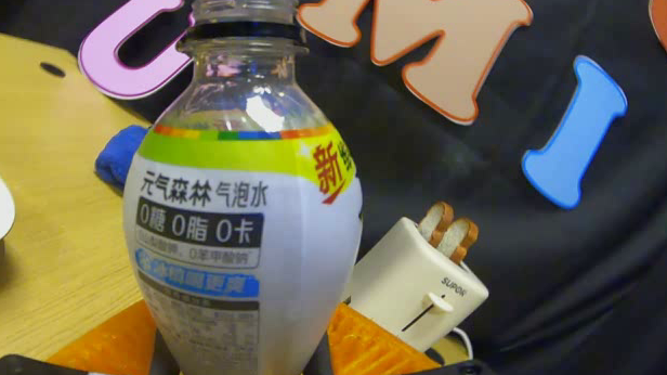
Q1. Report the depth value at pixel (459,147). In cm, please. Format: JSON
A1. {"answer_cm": 60.3}

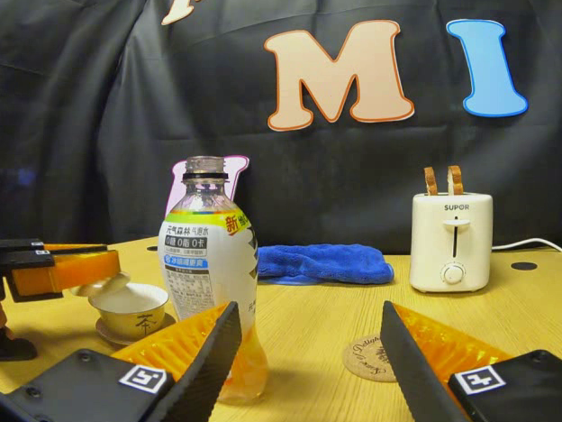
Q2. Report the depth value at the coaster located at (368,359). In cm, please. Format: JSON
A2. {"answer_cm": 24.1}

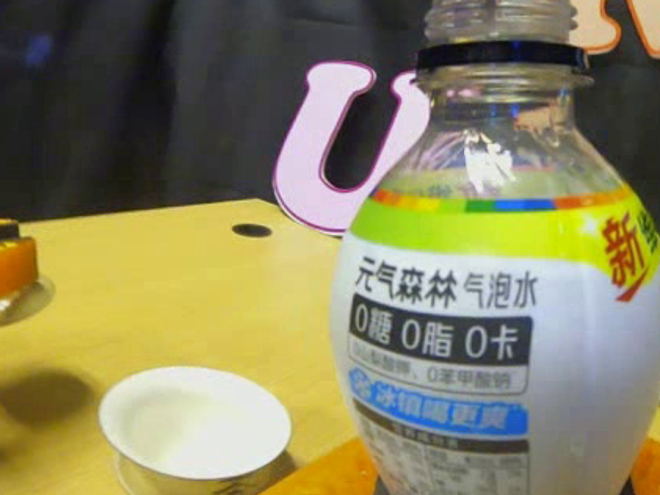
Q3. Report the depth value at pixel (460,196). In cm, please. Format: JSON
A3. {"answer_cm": 6.8}

